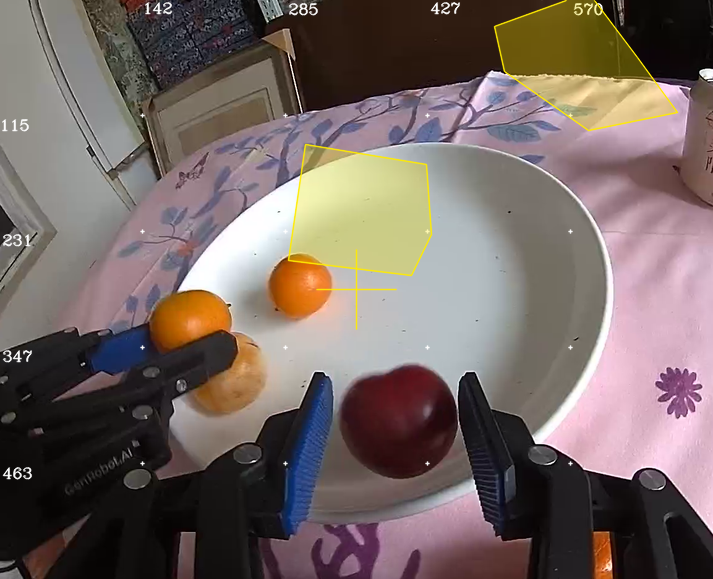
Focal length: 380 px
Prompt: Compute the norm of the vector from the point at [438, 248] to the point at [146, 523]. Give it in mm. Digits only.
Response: 213

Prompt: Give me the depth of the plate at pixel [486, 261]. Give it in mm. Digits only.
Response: 212

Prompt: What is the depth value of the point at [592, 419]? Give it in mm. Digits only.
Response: 136

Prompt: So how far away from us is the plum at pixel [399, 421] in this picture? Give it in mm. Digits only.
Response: 100

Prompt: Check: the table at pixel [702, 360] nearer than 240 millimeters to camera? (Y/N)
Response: Y

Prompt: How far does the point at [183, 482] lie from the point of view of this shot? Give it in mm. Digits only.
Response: 72

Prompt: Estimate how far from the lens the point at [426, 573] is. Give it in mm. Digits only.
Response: 119

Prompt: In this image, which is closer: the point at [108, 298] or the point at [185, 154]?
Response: point at [108, 298]

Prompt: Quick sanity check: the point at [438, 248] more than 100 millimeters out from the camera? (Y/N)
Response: Y

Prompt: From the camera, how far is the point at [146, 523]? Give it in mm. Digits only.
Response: 54

